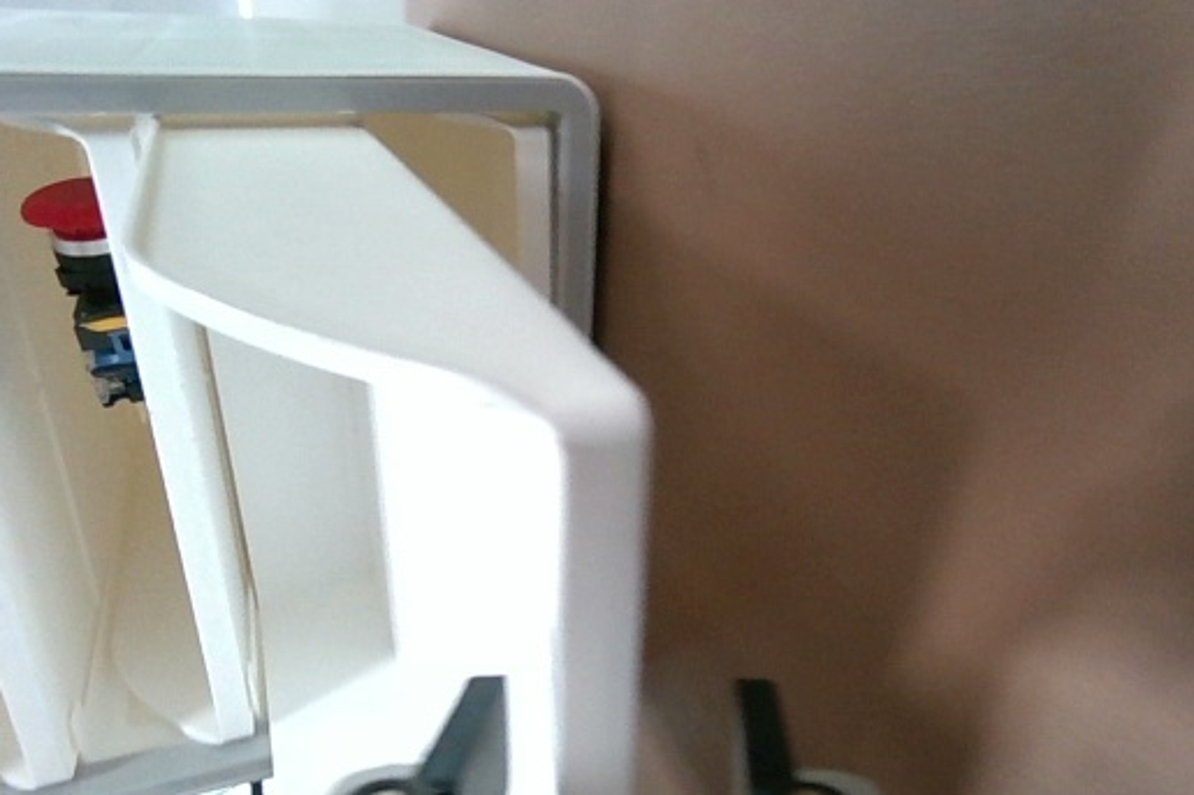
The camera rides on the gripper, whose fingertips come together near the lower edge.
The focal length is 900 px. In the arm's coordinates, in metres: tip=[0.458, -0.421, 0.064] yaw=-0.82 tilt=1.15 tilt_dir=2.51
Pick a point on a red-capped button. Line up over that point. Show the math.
Red-capped button: pixel (63, 216)
Going straight down, the gripper lands at: (912, 672)
Gap right in the image ≈ -0.221 m
Gap up in the image ≈ 0.096 m
Image right, in the arm's axes = (cos(yaw), sin(yaw)) = (cos(-0.82), sin(-0.82)) = (0.682, -0.731)
Image up, in the arm's axes = (-sin(yaw), cos(yaw)) = (0.731, 0.682)
Move = gap right · image right + gap up · image up = -0.221 · (0.682, -0.731) + 0.096 · (0.731, 0.682) = (-0.081, 0.227) m
Goal = tip + move = (0.458, -0.421) + (-0.081, 0.227) = (0.377, -0.194) m
Distance to move = √((-0.081)² + 0.227²) = 0.241 m
Lined up to begin with (within 0.02 m)? 0.241 ≥ 0.02, so no
